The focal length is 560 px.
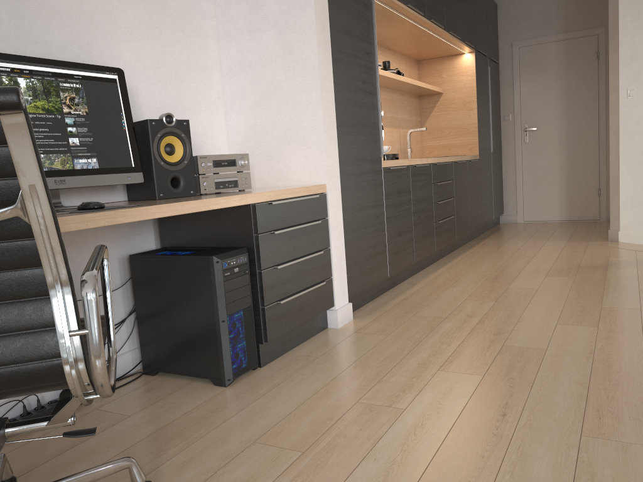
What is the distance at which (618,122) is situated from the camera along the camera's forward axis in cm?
476

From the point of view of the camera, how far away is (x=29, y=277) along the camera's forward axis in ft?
3.38

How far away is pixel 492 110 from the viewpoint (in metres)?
6.30

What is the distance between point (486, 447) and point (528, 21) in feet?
19.9

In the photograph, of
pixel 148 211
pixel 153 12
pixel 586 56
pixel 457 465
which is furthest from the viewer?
pixel 586 56

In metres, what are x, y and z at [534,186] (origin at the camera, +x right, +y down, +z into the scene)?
(2.54, -0.65, 6.65)

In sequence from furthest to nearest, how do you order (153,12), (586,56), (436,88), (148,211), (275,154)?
(586,56) > (436,88) > (275,154) > (153,12) > (148,211)

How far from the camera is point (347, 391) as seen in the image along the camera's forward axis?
207cm

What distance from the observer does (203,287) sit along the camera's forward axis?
7.13 ft

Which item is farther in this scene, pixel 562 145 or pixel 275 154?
pixel 562 145

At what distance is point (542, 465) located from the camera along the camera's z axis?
1.48 metres

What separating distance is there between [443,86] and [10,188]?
211 inches

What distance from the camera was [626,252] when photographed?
172 inches

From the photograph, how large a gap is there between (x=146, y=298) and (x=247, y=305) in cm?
43

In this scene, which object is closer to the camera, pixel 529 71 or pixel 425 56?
pixel 425 56

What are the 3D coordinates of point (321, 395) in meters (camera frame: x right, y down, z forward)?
(0.00, 0.57, 2.06)

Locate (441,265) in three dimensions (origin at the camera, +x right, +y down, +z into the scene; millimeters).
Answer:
(955, 192, 4421)

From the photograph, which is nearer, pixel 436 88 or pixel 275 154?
pixel 275 154

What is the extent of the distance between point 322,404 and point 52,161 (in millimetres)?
1278

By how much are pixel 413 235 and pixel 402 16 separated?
158 centimetres

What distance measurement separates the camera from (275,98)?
2.88 meters

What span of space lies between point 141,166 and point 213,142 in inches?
27.3

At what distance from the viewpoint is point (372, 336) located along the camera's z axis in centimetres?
272
